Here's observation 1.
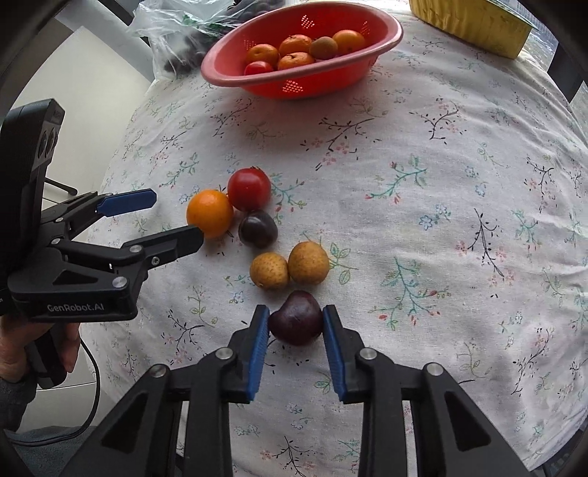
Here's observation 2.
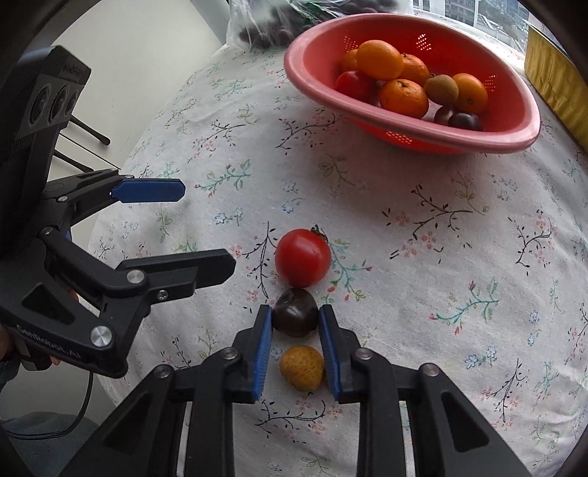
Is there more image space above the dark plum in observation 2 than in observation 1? Yes.
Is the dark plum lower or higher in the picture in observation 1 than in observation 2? Higher.
